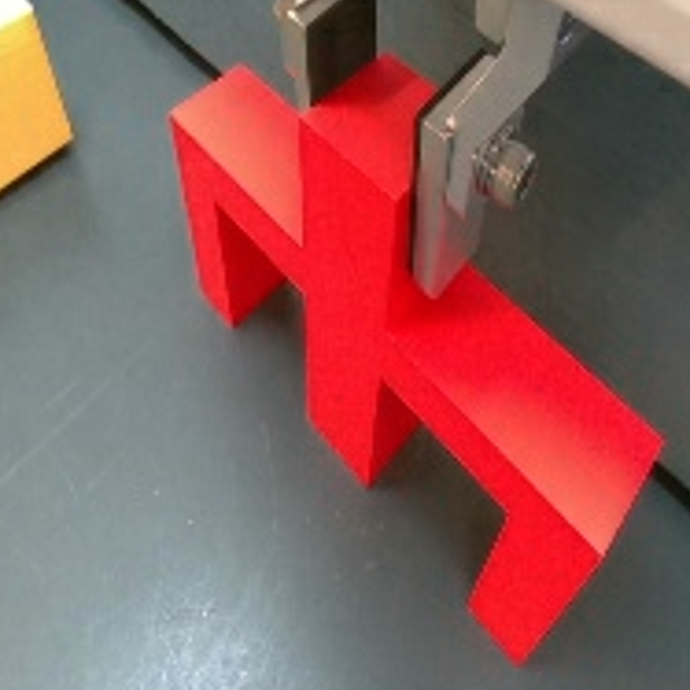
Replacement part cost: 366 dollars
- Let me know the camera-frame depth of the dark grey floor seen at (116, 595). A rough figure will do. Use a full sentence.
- From the viewpoint of this photo, the dark grey floor seen at (116, 595) is 18 cm away.
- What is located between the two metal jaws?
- The raised central part of the red object.
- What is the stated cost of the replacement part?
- 366 dollars.
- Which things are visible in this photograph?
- The photograph shows a red three-legged block, metal gripper jaws, part of a yellow-orange object and a grey surface.
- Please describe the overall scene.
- A pair of metal gripper jaws is positioned around the raised central part of an angular red object with three legs. The object is above a smooth, dark grey surface with light scuffs and a bright reflection. Part of a yellow-orange object appears at the left edge.
